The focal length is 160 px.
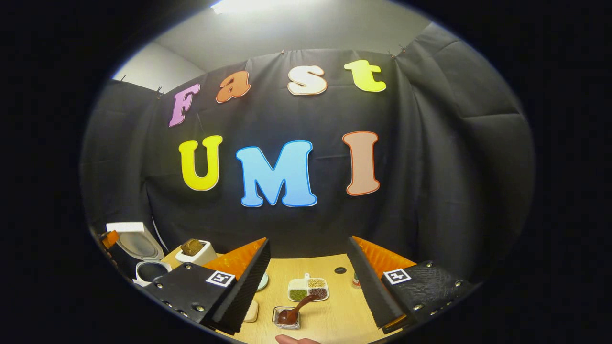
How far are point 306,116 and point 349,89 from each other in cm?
26.8

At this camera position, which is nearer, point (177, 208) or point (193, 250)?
point (193, 250)

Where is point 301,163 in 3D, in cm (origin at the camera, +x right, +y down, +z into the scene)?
(-2.0, -5.1, 61.3)

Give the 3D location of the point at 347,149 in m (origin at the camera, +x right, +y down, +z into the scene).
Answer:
(0.166, -0.116, 0.604)

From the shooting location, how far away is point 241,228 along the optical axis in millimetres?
643

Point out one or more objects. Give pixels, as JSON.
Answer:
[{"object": "light wooden table", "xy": [330, 313]}, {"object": "little chopstick holder", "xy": [278, 318]}]

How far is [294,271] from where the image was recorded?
55.5 centimetres

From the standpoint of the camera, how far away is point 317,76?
619 mm

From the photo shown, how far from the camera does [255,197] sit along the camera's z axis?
63.0 cm

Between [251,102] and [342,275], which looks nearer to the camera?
[342,275]

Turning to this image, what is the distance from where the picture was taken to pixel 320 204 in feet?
2.033

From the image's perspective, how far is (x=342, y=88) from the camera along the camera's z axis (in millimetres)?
606

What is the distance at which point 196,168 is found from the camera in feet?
2.114

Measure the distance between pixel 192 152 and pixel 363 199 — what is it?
87.9cm

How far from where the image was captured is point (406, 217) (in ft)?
1.902

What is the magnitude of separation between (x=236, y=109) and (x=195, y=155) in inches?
13.61

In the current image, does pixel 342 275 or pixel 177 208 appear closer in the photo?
pixel 342 275

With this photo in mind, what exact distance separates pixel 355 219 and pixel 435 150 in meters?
0.506
